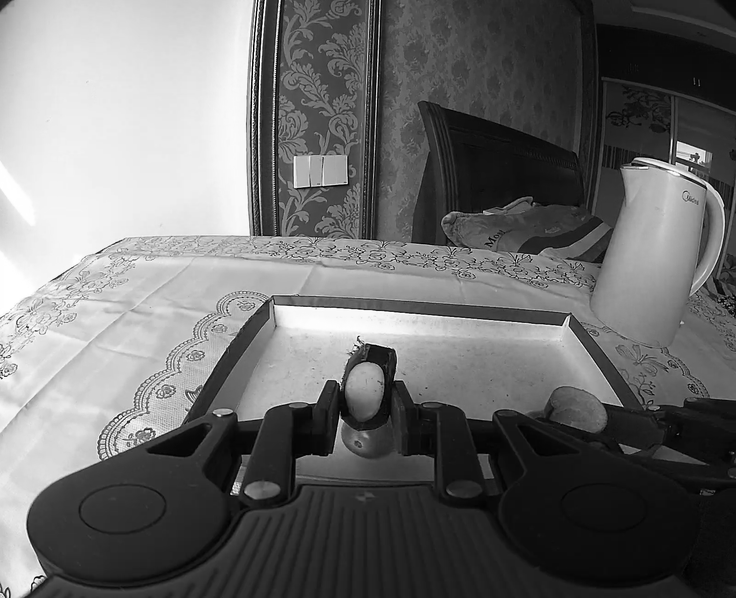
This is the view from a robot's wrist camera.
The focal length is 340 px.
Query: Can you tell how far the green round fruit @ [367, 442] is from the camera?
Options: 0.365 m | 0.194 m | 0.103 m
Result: 0.194 m
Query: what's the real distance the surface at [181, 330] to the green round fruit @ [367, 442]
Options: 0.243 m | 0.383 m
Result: 0.243 m
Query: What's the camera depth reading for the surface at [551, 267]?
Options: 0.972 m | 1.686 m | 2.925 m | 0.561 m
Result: 0.561 m
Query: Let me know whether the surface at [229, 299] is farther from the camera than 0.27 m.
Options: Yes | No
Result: Yes
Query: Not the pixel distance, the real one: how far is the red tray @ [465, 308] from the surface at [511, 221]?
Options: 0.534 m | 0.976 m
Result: 0.976 m
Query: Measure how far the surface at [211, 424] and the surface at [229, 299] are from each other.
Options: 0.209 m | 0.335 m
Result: 0.335 m
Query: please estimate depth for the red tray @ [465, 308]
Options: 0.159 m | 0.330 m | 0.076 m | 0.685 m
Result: 0.330 m
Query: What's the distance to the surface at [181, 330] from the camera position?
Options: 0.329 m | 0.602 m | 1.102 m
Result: 0.329 m
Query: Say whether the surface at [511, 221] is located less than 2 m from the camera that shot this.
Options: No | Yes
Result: Yes
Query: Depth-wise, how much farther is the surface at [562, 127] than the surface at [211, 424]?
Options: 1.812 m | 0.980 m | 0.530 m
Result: 1.812 m
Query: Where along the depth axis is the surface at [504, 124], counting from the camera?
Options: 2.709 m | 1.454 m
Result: 1.454 m
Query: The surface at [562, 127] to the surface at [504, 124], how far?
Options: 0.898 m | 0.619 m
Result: 0.898 m
